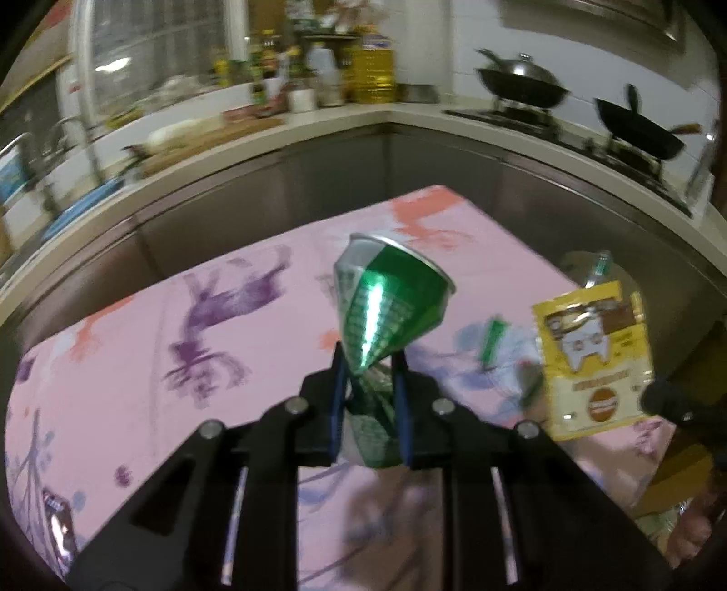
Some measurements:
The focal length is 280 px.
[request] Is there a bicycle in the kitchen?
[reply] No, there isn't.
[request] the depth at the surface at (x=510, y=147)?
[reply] around 54.3 cm
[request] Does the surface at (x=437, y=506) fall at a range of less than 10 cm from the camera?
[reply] nope
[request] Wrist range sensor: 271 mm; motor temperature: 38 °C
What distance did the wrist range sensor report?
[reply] The wrist range sensor reported 271 mm.
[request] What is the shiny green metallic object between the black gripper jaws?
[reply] It is a crushed drink can.
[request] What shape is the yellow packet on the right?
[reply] The yellow packet is roughly rectangular.
